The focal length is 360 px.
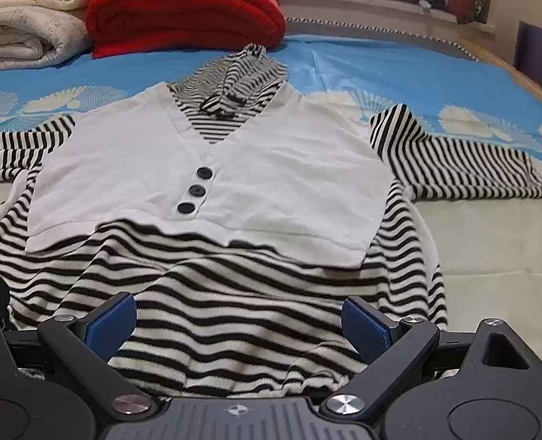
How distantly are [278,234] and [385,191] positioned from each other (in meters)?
0.155

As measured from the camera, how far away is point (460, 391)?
0.058 m

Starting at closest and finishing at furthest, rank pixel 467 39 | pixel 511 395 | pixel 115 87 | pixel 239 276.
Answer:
pixel 511 395
pixel 239 276
pixel 115 87
pixel 467 39

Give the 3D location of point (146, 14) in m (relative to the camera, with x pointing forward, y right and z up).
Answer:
(0.852, -0.340, 0.578)

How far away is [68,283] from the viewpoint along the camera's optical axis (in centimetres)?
30.0

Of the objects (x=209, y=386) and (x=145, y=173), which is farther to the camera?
(x=145, y=173)

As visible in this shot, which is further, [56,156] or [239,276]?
[56,156]

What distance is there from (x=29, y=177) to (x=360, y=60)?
867 mm

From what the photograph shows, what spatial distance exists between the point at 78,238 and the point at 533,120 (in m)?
1.003

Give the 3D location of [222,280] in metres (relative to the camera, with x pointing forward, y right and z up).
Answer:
(0.300, -0.040, -0.051)

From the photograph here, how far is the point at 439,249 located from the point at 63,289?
393 millimetres

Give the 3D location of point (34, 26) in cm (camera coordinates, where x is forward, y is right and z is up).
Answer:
(79.9, -69.8, 58.7)

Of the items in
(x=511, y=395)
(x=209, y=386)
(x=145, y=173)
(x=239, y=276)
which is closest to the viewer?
(x=511, y=395)

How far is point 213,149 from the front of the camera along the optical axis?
499 mm

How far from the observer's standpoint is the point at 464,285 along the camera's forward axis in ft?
1.076

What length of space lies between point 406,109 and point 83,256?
503 millimetres

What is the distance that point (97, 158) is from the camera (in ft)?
1.575

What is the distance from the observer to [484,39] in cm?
127.5

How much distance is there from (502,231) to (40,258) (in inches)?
21.75

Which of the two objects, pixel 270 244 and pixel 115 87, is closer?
pixel 270 244

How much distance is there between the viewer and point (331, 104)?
2.196ft

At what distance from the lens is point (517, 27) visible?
3.631 feet

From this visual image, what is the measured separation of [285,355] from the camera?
0.862 ft
